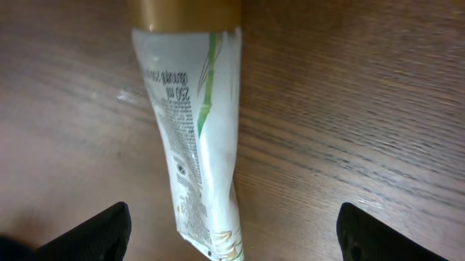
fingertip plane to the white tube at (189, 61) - 3.0 centimeters.
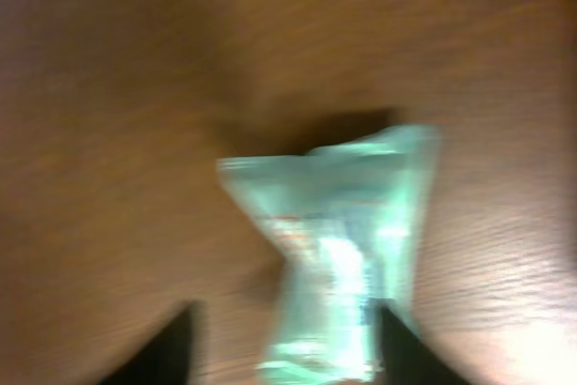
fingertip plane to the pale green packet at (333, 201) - 7.2 centimeters.
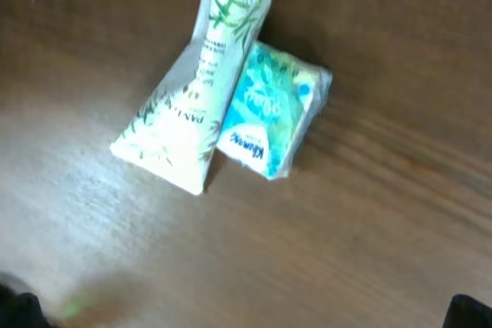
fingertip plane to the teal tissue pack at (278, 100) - 16.3 centimeters.
